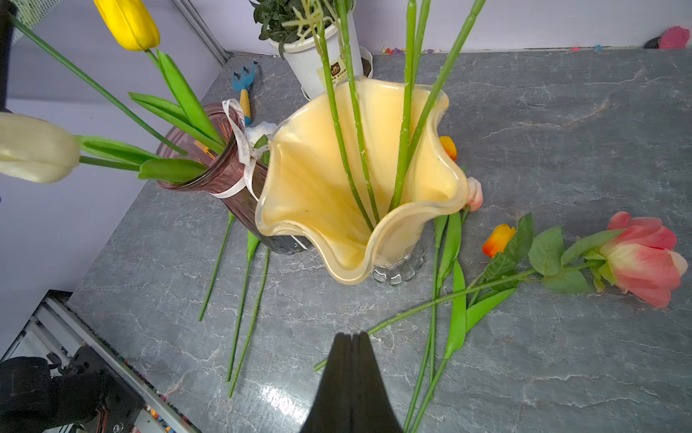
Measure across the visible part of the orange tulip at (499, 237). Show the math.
True size ~ 4.2 cm
Edge pixels: (487, 255), (508, 226)
Size in the image = sqrt((508 - 487)**2 + (255 - 226)**2) = 36 px
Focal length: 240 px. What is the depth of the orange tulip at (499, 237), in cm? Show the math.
Depth = focal length * true size / size in the image = 240 * 4.2 / 36 = 28.0 cm
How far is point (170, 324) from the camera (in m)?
0.42
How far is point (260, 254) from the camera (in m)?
0.42
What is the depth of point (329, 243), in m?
0.15
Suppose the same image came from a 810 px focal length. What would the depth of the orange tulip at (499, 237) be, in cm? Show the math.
Depth = focal length * true size / size in the image = 810 * 4.2 / 36 = 94.5 cm
